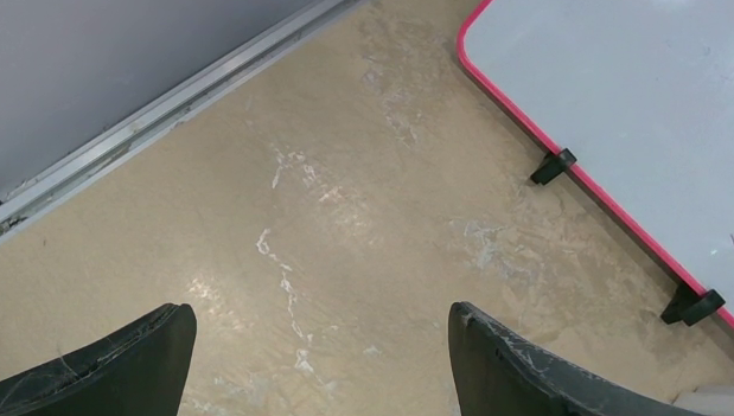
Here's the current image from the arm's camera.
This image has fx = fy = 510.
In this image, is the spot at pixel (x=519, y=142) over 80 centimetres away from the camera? No.
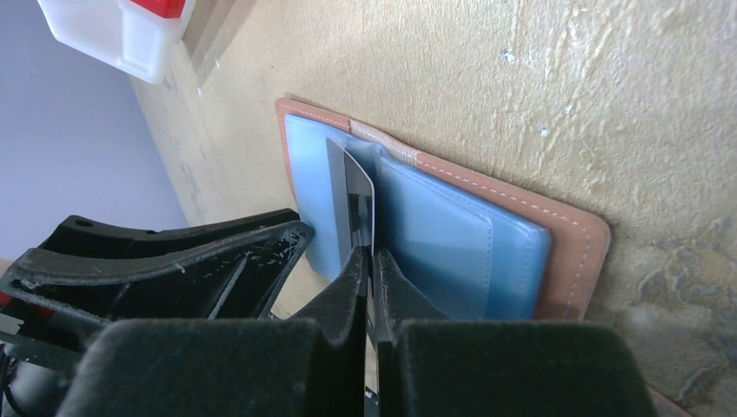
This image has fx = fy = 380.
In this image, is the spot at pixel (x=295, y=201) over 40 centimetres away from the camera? No.
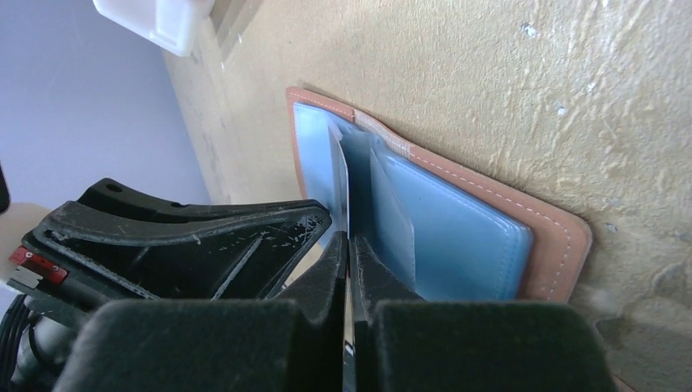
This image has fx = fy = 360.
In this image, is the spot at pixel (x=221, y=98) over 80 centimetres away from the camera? No.
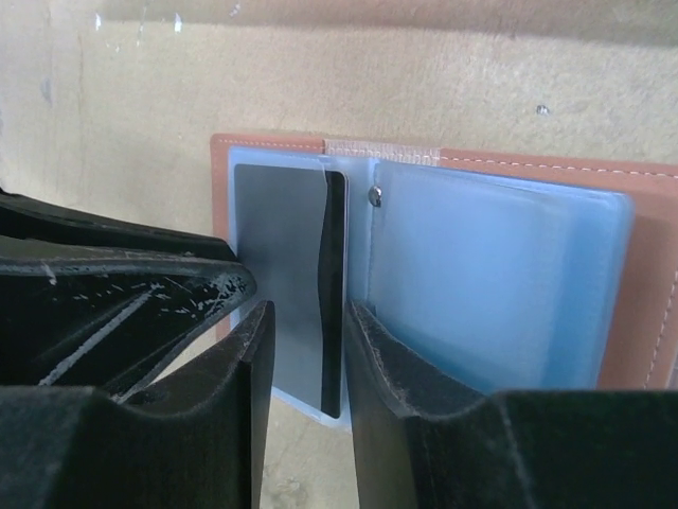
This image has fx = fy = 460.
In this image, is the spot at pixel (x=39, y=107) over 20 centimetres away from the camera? Yes.
